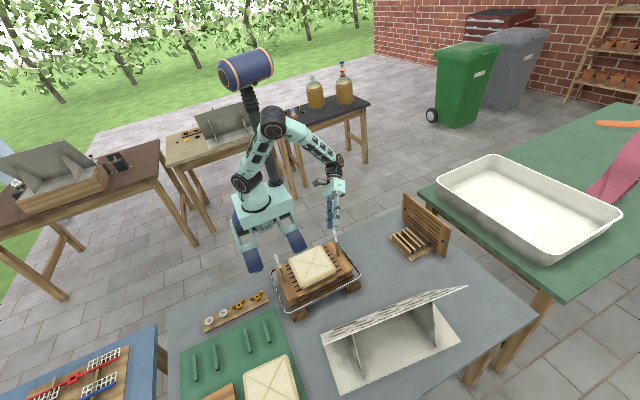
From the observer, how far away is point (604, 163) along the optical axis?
1.325 meters

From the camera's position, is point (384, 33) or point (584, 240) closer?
point (584, 240)

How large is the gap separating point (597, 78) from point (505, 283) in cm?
302.4

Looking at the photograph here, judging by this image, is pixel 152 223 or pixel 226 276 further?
pixel 152 223

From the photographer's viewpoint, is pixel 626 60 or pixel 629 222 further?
pixel 626 60

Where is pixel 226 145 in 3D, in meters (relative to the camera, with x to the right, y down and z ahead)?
(-0.740, -0.431, 2.141)

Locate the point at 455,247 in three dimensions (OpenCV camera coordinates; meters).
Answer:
(0.577, 0.202, 1.152)

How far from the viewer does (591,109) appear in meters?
3.259

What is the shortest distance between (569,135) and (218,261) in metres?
2.560

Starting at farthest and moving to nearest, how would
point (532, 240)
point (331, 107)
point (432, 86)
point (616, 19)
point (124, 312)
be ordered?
point (432, 86) → point (616, 19) → point (331, 107) → point (124, 312) → point (532, 240)

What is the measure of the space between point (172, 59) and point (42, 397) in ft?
43.805

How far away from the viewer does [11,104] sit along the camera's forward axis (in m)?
9.047

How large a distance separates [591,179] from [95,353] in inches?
88.53

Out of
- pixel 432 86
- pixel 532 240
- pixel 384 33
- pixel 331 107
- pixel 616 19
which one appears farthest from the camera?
pixel 384 33

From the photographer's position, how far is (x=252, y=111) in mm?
1171

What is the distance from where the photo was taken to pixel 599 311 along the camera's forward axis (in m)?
1.553

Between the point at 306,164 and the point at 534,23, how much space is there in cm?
359.1

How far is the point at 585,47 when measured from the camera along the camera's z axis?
3230mm

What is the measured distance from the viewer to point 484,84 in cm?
309.8

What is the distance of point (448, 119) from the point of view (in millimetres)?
3352

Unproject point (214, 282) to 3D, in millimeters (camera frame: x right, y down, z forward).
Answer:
(-828, 647, 2123)

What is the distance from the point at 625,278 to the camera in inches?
65.88

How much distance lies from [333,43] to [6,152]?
8448 millimetres
